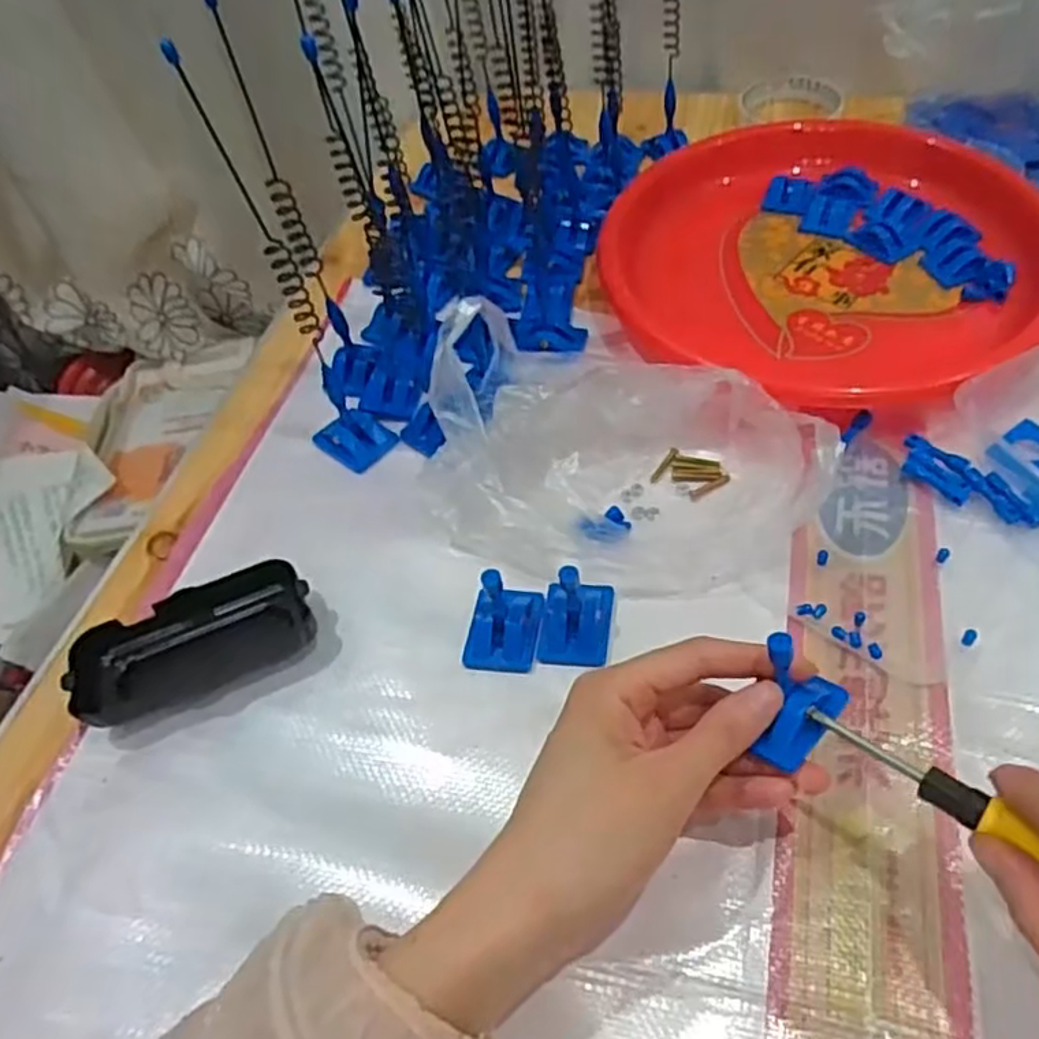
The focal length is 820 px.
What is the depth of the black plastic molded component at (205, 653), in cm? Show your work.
Opposite edges: (62, 690), (308, 585)
Physical size ~ 13.2 cm
Size in the image = sqrt((308 - 62)**2 + (690 - 585)**2) = 267 px
Distance = focal length * physical size / size in the image = 820 * 13.2 / 267 = 40.5 cm
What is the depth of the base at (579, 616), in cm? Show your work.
Opposite edges: (572, 565), (559, 665)
Physical size ~ 4.9 cm
Size in the image = sqrt((572 - 559)**2 + (665 - 565)**2) = 101 px
Distance = focal length * physical size / size in the image = 820 * 4.9 / 101 = 39.8 cm
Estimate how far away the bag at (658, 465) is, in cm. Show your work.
Opposite edges: (428, 391), (819, 506)
Physical size ~ 21.3 cm
Size in the image = sqrt((819 - 428)**2 + (506 - 391)**2) = 408 px
Distance = focal length * physical size / size in the image = 820 * 21.3 / 408 = 42.8 cm
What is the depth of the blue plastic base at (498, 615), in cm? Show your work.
Opposite edges: (497, 570), (473, 670)
Physical size ~ 4.9 cm
Size in the image = sqrt((497 - 473)**2 + (670 - 570)**2) = 103 px
Distance = focal length * physical size / size in the image = 820 * 4.9 / 103 = 39.0 cm
